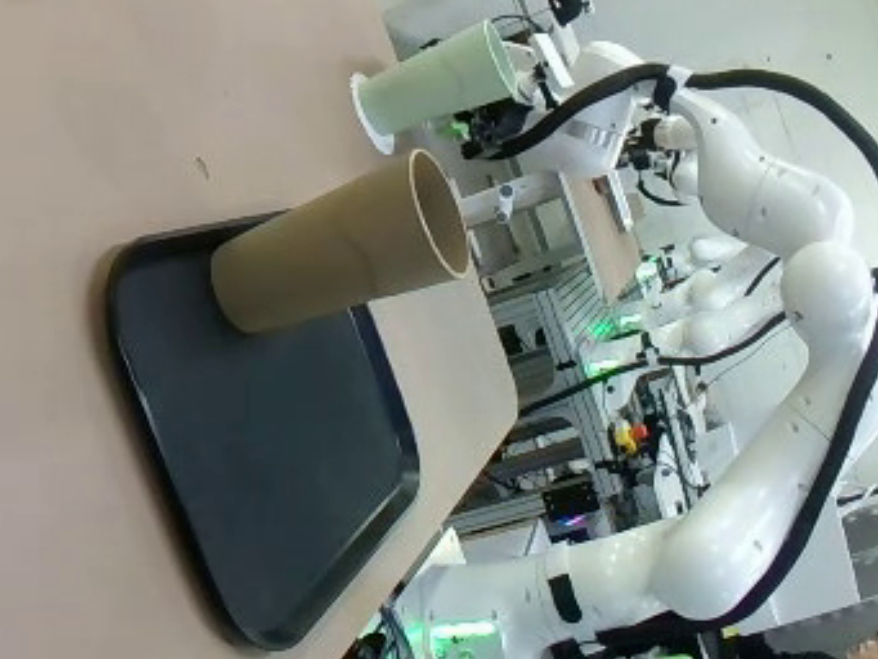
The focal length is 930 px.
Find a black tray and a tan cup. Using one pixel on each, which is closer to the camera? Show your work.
Black tray: at (281, 436), depth ≈ 64.2 cm
Tan cup: at (384, 235), depth ≈ 55.0 cm
Depths: 55.0 < 64.2
Answer: tan cup
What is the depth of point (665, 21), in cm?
455.5
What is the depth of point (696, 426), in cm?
289.7
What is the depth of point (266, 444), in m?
0.620
